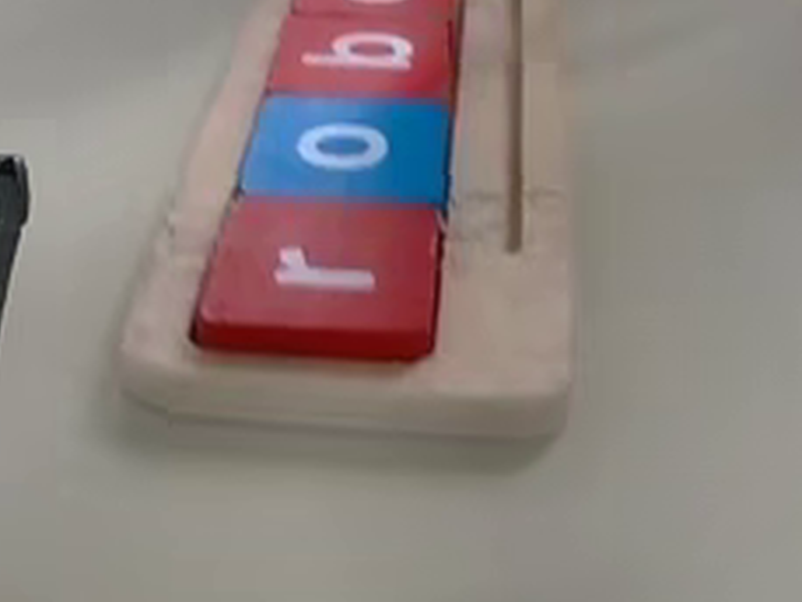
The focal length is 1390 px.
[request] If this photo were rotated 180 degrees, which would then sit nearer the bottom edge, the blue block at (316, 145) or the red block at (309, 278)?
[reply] the blue block
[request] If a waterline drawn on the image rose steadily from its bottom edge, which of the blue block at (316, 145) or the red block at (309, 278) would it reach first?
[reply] the red block
